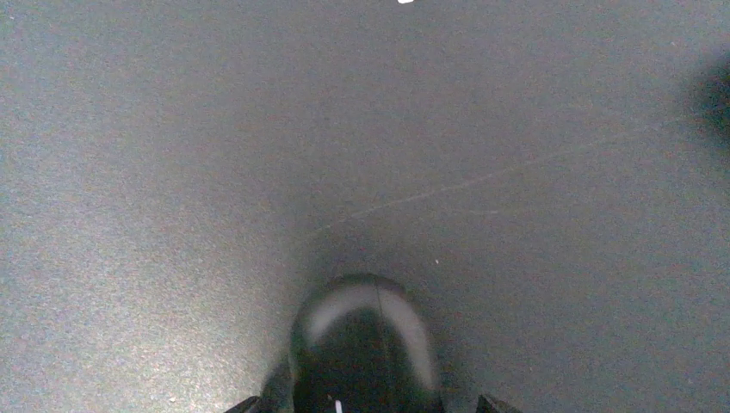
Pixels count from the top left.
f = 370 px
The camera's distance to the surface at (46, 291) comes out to 11.3 cm.
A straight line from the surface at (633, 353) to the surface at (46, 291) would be 18.3 cm long.
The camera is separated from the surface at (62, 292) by 11.3 cm.
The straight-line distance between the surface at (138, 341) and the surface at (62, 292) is 2.8 cm.
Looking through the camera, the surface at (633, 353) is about 11.6 cm away.
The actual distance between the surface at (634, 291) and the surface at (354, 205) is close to 9.4 cm.
